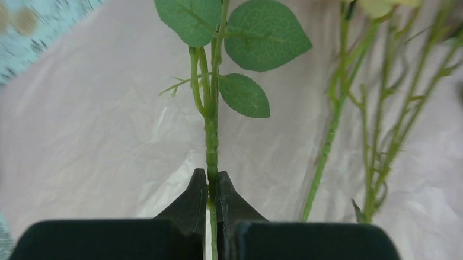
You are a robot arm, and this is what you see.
Prompt: Does the blue cloth near (9, 28) lie closer than 10 cm to the tips of the claw? Answer yes or no.
Response: No

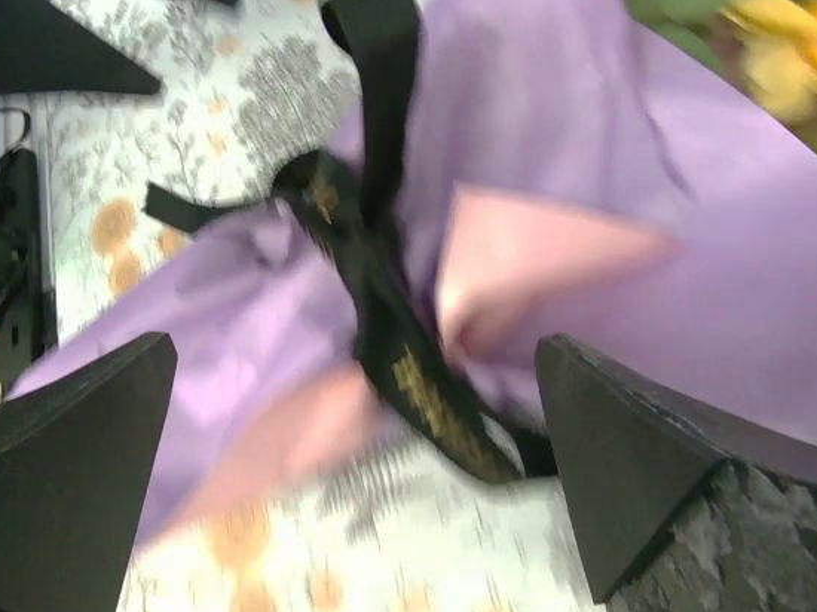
Prompt: Does the black ribbon near (340, 204) lie closer than 7 cm to the tips of the claw? Answer yes or no.
Response: No

